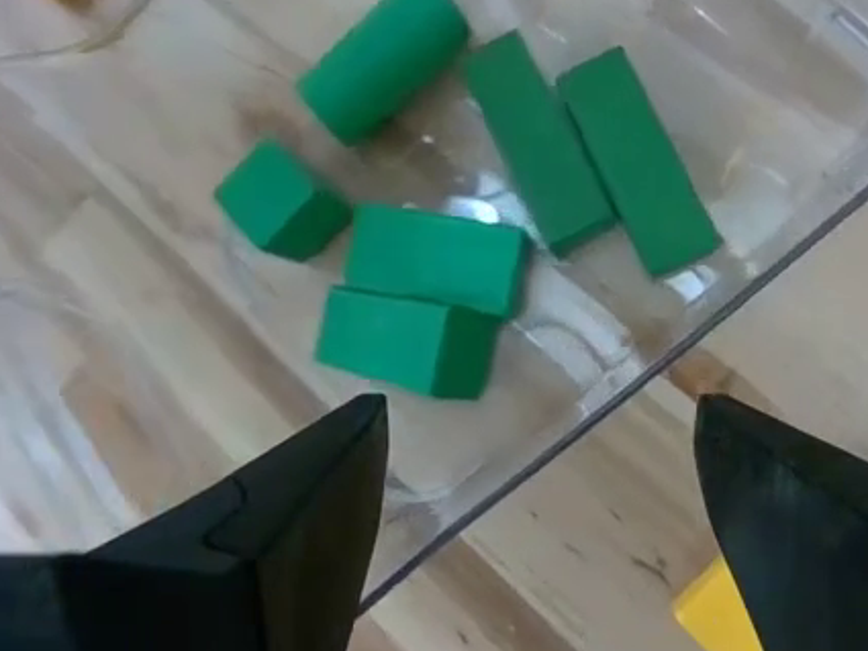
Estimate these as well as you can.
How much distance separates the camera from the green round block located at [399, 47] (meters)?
0.225
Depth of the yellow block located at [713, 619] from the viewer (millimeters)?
197
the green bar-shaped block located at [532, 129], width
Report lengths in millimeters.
24
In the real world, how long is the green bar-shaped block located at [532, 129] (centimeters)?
7.7
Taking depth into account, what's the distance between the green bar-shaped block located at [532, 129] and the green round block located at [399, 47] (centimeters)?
5.4
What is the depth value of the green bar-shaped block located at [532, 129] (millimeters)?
223
